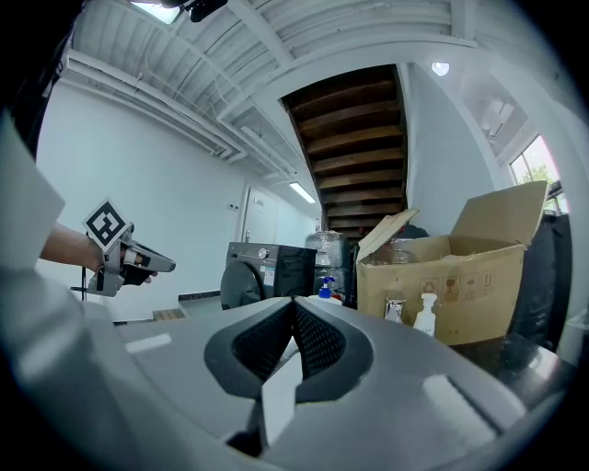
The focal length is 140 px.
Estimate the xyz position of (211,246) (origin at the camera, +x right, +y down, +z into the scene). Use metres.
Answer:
(-1.270, 0.223, 1.905)

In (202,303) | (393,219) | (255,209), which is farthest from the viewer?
(255,209)

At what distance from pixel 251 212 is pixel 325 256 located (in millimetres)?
1741

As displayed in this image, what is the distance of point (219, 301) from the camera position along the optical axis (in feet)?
5.85

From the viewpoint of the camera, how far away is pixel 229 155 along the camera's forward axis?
1.99 metres

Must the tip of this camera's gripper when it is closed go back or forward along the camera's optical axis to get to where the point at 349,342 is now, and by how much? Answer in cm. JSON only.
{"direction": "back", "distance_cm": 5.3}

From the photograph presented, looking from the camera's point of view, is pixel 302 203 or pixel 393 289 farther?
pixel 302 203

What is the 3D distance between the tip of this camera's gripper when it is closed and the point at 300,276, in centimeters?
93.3

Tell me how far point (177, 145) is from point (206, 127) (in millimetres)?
534

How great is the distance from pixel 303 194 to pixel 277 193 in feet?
2.04

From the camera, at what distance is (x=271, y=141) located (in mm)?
2023

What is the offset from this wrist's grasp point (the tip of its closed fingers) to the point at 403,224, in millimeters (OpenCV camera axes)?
(291, -75, 206)

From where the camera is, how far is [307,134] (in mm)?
1499

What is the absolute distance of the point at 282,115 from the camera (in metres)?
1.34

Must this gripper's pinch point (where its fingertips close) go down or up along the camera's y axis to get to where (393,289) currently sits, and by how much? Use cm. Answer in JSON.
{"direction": "down", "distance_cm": 9.9}

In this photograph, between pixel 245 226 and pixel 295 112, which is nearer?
pixel 295 112

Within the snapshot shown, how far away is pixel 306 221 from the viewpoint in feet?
14.61

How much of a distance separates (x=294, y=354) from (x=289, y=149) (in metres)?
2.60

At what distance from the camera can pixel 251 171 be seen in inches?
101.99

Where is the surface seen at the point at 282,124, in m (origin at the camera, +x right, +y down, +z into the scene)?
(-0.156, -1.334, 1.471)

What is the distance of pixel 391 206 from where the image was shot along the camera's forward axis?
1822mm

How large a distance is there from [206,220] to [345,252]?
77.06 inches

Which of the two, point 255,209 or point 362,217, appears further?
point 255,209

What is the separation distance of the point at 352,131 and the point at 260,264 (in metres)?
1.73

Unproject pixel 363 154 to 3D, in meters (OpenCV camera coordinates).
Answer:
(0.825, -0.957, 1.476)

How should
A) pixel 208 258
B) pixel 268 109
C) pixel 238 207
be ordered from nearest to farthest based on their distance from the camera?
pixel 268 109 < pixel 208 258 < pixel 238 207

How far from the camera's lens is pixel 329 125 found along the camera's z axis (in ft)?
4.36
